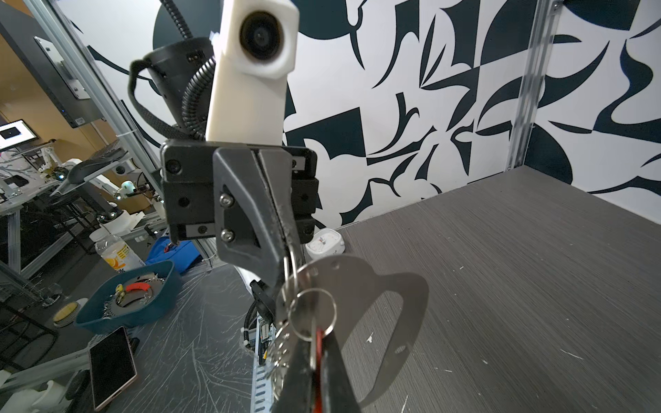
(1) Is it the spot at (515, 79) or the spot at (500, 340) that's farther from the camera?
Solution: the spot at (515, 79)
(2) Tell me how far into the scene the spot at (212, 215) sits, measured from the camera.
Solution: 14.9 centimeters
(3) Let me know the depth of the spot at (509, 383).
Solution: 33.6 centimeters
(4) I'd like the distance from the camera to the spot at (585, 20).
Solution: 51.1 centimeters
